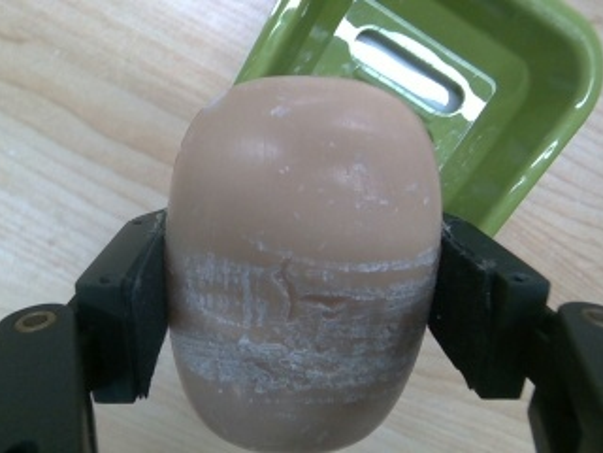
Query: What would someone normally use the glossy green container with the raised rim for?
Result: It is normally used for holding or carrying small things.
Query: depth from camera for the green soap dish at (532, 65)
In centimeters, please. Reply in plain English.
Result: I'd estimate 12.8cm.
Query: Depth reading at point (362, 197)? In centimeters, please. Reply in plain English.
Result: 7.2cm or so.
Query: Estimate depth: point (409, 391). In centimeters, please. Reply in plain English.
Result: Close to 18.9cm.
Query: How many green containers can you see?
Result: Just one.
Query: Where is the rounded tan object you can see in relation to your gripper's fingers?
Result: The rounded tan object is between your two black gripper fingers.
